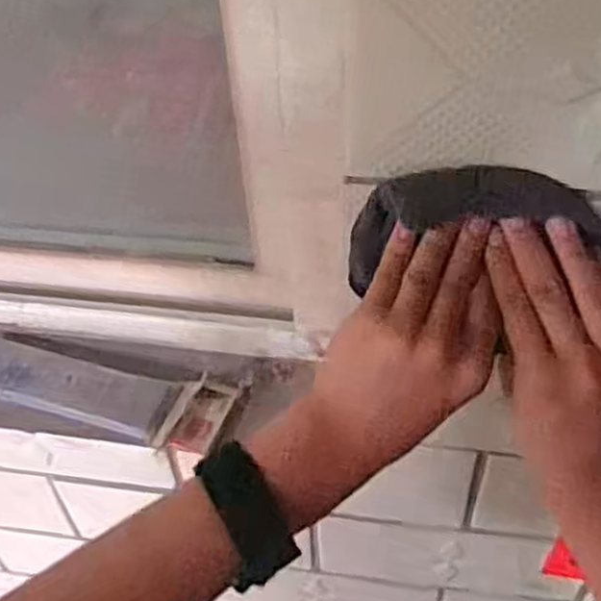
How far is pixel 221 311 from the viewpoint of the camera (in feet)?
2.393

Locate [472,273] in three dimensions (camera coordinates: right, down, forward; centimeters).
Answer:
(9.3, -1.7, 38.9)

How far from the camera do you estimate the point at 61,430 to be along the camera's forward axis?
0.690 metres

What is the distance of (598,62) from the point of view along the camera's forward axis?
33.1cm

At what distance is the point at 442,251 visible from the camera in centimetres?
39.4

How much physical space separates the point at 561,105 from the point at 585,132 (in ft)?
0.069

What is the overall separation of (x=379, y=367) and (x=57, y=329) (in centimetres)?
48.6

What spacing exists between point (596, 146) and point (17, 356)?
57.0cm

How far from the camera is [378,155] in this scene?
0.387m

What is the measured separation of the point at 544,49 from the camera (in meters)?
0.331

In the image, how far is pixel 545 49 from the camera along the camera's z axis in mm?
331

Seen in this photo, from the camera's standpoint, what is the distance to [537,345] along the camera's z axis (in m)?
0.367

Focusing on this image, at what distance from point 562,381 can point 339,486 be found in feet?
0.397

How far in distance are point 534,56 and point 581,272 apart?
117 millimetres

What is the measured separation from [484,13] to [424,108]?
0.058 m

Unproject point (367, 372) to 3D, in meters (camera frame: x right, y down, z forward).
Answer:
(0.033, 0.033, 0.362)

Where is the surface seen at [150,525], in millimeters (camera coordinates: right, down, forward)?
(-74, 108, 379)

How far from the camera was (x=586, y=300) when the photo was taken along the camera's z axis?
14.67 inches
